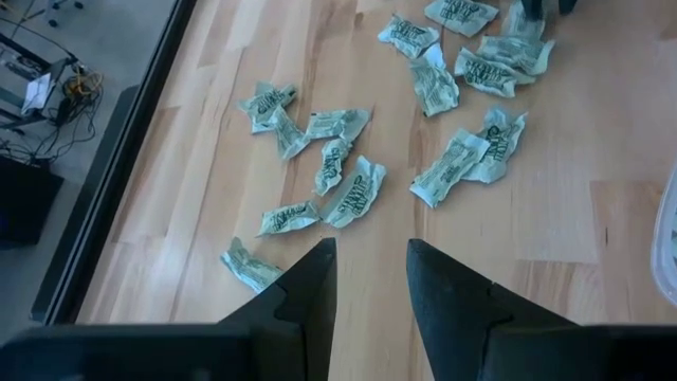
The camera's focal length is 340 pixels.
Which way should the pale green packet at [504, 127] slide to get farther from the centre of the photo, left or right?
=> right
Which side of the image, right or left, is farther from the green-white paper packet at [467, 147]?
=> left
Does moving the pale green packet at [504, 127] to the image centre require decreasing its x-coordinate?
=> yes
